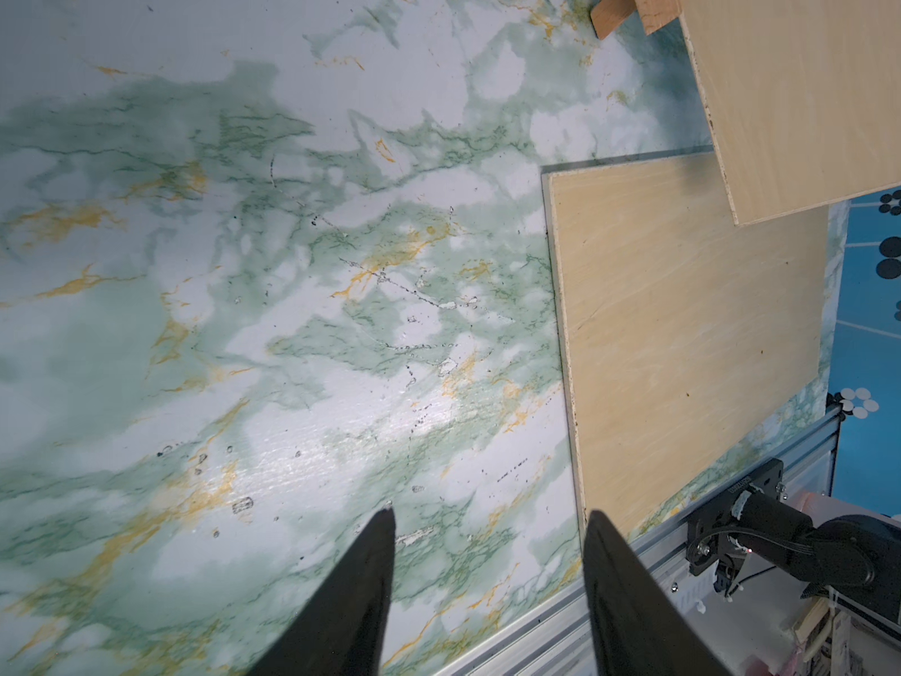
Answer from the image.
Measured from the fingertips, the flat board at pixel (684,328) is 0.327 m away.
